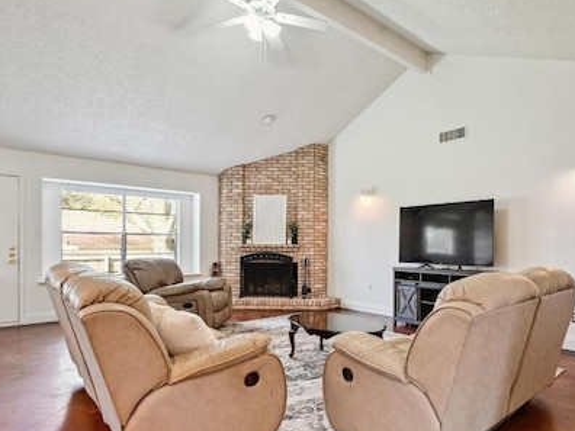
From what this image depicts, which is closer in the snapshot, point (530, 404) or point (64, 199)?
point (530, 404)

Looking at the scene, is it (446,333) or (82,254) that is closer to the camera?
(446,333)

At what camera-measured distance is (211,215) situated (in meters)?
7.61

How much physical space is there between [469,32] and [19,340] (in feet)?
19.5

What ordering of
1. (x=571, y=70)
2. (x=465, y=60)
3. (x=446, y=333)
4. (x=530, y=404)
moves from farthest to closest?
1. (x=465, y=60)
2. (x=571, y=70)
3. (x=530, y=404)
4. (x=446, y=333)

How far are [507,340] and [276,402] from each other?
128 centimetres

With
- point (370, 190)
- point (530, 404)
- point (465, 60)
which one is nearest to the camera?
point (530, 404)

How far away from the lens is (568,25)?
297 centimetres

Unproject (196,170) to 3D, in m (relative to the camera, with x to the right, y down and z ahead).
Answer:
(-1.53, -0.77, 7.42)

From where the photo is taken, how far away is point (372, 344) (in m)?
2.01

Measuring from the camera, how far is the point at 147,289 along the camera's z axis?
509 cm

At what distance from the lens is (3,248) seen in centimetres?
587

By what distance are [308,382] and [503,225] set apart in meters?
3.09

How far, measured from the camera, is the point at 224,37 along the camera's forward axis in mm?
4403

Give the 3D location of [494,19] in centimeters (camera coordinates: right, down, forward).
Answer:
(181, -170, 333)

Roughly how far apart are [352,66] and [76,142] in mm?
3861

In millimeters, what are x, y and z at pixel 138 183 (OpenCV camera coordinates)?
(-2338, -486, 6955)

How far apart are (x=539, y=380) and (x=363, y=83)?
470cm

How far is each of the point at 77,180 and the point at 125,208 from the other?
32.5 inches

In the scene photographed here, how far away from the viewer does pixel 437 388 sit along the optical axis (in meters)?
1.62

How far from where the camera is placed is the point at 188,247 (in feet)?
24.8

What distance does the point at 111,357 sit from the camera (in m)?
1.77

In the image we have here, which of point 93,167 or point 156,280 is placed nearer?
point 156,280
